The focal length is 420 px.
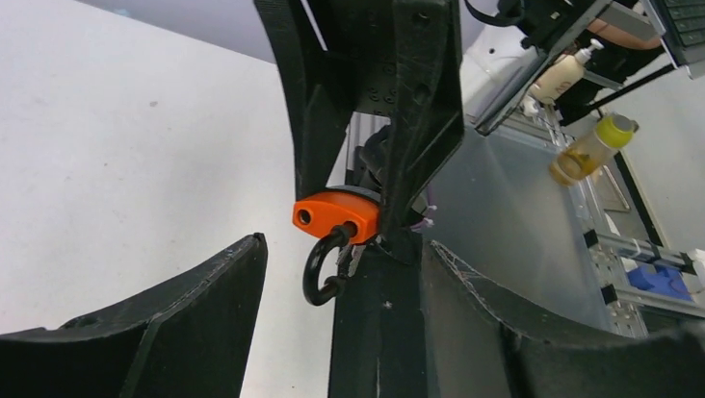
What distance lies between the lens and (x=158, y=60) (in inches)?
27.37

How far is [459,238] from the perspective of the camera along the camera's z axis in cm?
71.4

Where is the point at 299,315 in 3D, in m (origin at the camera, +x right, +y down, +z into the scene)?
(-0.069, 0.152, 0.541)

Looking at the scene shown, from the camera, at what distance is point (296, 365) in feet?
1.659

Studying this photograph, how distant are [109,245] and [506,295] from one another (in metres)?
0.530

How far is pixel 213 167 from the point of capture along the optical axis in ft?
2.026

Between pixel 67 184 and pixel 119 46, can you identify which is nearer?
pixel 67 184

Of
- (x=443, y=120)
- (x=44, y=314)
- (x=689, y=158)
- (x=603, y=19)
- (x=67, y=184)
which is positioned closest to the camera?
(x=443, y=120)

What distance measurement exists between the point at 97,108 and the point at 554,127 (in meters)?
0.974

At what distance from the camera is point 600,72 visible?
51.00 inches

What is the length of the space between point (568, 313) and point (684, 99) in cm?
218.2

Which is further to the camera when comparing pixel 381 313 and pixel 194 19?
pixel 194 19

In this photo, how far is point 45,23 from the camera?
25.80 inches

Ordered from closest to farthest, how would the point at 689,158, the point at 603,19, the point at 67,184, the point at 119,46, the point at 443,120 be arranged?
the point at 443,120
the point at 67,184
the point at 119,46
the point at 603,19
the point at 689,158

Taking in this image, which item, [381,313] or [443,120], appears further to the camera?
[381,313]

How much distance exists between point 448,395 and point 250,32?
807mm

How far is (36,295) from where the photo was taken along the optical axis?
45.1 centimetres

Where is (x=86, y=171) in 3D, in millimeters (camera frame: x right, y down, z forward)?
(-350, -36, 547)

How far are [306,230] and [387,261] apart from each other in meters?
0.428

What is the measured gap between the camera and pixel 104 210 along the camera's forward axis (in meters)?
0.528

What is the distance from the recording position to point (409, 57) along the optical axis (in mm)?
182

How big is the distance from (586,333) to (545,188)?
890 millimetres

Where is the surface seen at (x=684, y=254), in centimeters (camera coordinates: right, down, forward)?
(71.3, 11.9, 87.9)
